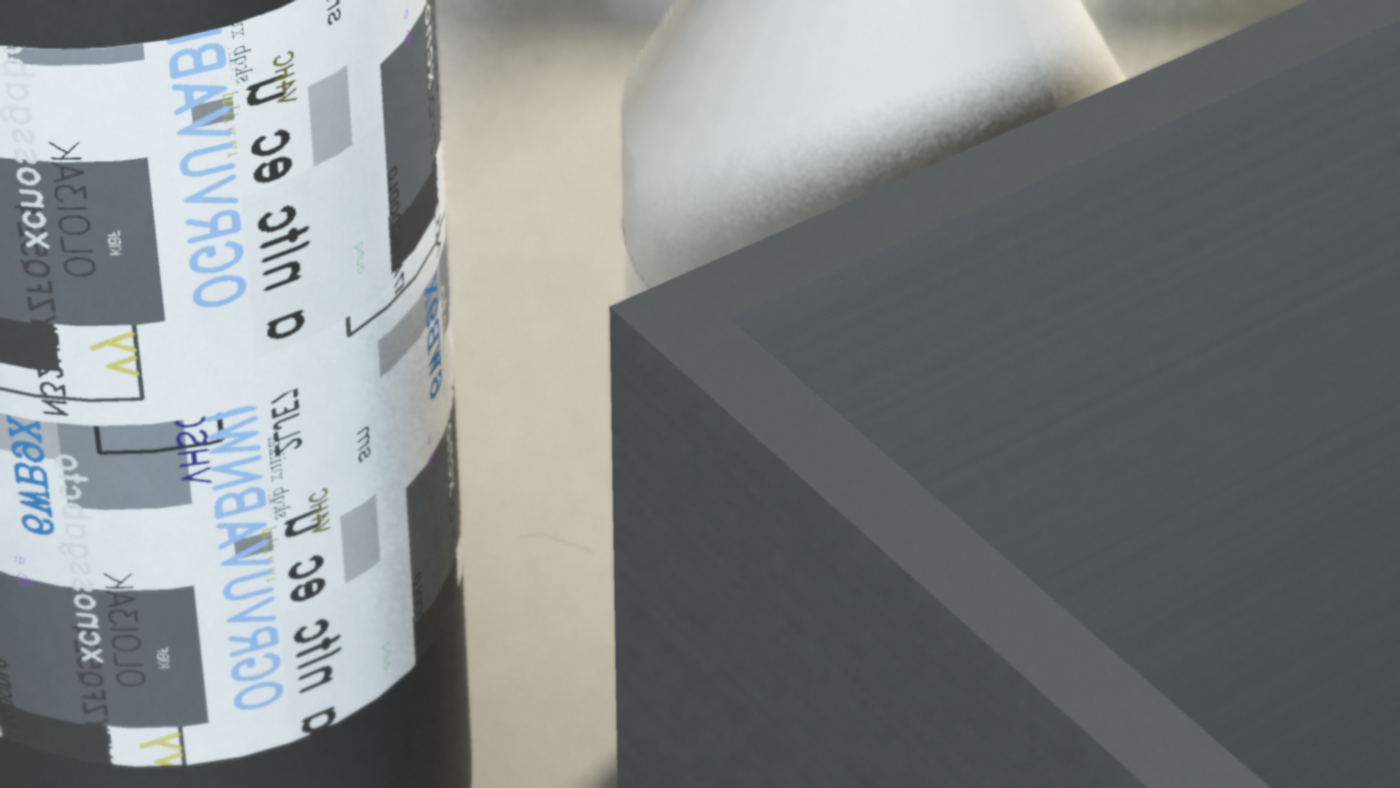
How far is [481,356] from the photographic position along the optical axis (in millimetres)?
630

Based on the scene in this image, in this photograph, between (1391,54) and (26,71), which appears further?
(26,71)

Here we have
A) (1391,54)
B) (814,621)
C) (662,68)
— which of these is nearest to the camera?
(814,621)

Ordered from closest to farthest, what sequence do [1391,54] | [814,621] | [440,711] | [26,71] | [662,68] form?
1. [814,621]
2. [1391,54]
3. [26,71]
4. [662,68]
5. [440,711]

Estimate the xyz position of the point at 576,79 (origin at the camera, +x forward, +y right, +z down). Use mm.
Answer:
(689, -21, -54)

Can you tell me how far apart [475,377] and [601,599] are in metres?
0.06

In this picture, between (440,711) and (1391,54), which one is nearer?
(1391,54)

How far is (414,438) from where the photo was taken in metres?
0.50

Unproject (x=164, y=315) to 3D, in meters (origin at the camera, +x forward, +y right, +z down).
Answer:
(0.458, -0.062, -0.009)

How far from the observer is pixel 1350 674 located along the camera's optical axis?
0.47 meters

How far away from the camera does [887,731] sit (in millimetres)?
353

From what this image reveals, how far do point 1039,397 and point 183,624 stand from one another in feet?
0.44

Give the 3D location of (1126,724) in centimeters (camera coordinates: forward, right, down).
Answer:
(32.4, 3.5, 2.7)

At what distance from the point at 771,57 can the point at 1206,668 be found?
85mm

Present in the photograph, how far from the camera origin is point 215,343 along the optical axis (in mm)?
463

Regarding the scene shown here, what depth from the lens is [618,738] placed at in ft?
1.32

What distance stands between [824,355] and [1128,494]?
5.6 centimetres

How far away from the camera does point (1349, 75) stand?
1.321ft

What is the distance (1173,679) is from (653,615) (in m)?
0.08

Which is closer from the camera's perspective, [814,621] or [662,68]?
[814,621]

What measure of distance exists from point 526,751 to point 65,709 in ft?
0.28

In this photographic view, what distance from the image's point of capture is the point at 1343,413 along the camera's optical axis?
1.429 feet

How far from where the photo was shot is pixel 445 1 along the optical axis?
707 millimetres
